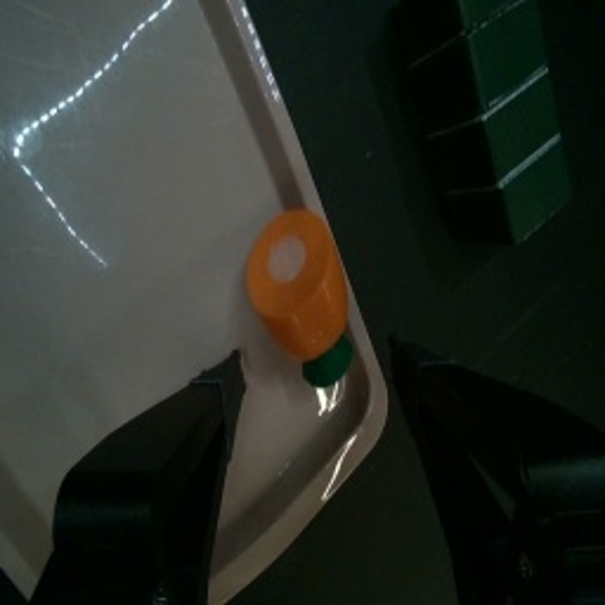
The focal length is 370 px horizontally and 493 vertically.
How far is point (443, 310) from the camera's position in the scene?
0.204 meters

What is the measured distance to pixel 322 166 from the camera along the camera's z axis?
17.3cm

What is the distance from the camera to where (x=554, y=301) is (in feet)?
0.761

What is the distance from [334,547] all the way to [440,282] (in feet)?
0.398

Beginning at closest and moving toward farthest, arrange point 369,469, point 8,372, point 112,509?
point 112,509
point 8,372
point 369,469

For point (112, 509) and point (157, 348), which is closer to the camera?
point (112, 509)

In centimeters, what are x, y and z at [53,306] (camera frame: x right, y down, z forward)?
(-9.7, 0.0, 14.3)

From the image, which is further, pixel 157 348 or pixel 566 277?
pixel 566 277

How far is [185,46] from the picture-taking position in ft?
0.468

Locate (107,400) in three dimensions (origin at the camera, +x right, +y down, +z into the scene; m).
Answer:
(-0.080, 0.029, 0.150)

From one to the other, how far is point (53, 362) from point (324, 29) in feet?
0.514

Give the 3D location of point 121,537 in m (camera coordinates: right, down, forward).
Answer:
(-0.034, 0.033, 0.069)

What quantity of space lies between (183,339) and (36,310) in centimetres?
5.5

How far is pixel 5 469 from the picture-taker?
14.4cm

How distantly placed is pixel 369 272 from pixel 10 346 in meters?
0.154

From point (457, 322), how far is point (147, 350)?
0.161m

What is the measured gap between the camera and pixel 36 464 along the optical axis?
0.147 meters

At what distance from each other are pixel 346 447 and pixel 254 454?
42 millimetres

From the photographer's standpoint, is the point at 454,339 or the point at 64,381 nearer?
the point at 64,381

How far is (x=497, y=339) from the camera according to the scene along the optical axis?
220mm

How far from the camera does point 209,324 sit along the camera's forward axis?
157 mm

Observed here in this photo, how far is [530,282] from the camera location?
22.3 cm

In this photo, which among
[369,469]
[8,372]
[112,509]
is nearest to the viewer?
[112,509]
